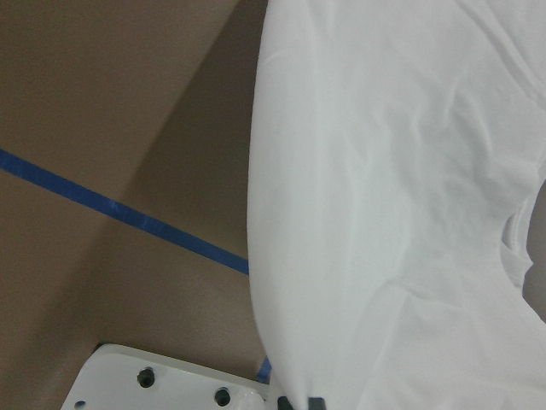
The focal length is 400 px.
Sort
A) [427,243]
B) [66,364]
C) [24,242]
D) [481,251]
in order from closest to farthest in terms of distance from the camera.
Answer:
[24,242] → [66,364] → [427,243] → [481,251]

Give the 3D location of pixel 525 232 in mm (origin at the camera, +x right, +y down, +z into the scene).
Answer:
(249, 25, 391)

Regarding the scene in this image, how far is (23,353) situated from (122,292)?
66 mm

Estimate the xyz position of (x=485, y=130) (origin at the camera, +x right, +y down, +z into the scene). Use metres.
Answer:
(0.175, -0.064, 0.328)

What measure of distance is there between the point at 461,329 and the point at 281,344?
230 millimetres

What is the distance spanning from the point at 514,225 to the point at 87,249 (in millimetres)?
371

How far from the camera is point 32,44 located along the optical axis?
0.218m

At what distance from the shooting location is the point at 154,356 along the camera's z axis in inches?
10.62

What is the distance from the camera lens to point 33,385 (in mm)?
246

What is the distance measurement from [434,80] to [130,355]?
0.295 m

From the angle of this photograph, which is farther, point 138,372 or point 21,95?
point 138,372

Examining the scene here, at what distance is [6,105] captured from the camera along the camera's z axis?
0.218 metres

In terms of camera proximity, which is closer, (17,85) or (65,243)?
(17,85)

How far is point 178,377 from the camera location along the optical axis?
0.273m

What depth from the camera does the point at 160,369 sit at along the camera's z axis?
0.880 feet

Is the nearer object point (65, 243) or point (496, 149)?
point (65, 243)

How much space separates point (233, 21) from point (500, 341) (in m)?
0.340

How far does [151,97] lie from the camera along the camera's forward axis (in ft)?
0.816

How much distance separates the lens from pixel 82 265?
24.7cm

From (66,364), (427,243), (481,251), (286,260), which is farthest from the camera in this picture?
(481,251)

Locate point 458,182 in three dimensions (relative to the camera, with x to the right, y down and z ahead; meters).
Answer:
(0.156, -0.021, 0.334)

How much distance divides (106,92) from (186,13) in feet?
0.232

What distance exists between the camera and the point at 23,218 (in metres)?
0.229
